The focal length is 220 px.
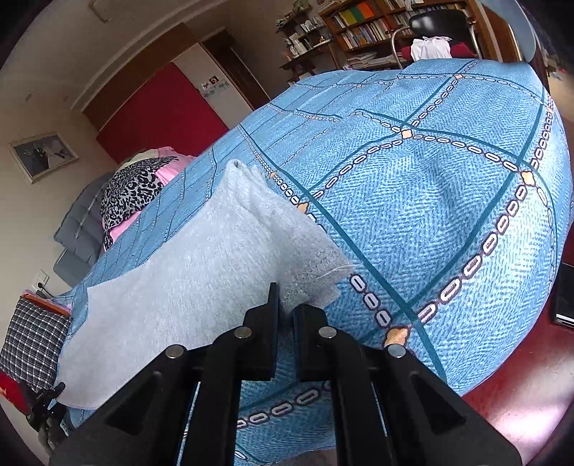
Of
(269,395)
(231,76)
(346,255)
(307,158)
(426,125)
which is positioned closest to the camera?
(269,395)

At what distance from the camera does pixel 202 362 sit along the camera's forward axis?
6.7 cm

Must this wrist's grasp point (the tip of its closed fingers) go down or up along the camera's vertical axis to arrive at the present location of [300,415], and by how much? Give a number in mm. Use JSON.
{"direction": "down", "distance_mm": 53}

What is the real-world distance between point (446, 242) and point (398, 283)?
0.036 metres

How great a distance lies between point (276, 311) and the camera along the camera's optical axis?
9.7 centimetres

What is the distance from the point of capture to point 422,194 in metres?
0.123

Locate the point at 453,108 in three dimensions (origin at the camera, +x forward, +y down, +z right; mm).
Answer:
(138, -121, 162)

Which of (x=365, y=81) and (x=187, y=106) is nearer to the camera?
(x=365, y=81)

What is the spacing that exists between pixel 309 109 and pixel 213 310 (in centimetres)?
44.2

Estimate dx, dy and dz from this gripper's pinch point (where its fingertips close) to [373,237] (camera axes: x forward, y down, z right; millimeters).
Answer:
(0, -35, 54)

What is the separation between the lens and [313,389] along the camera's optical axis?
8.9cm

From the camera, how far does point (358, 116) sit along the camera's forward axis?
0.225 metres

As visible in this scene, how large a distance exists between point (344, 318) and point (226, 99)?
420.4cm

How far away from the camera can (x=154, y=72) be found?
2453mm

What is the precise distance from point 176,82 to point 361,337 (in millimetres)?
3976

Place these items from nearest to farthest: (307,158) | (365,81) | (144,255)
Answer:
1. (307,158)
2. (365,81)
3. (144,255)

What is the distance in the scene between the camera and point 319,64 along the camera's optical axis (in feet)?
8.534

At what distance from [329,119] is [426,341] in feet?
1.119

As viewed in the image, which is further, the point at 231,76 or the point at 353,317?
the point at 231,76

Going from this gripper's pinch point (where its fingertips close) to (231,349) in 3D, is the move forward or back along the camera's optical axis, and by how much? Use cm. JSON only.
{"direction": "back", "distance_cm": 6.0}

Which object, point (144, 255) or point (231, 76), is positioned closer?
point (144, 255)

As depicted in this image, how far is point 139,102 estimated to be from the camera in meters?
2.552

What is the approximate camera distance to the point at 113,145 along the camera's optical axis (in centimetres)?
271.1

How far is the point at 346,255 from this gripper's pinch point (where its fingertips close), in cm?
4.4

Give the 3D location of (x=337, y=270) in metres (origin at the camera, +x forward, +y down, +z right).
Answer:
(0.122, 0.020, 0.030)

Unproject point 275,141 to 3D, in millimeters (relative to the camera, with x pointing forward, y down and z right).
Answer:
(400, -182, -18)

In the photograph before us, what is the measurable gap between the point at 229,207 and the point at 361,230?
5.31 inches
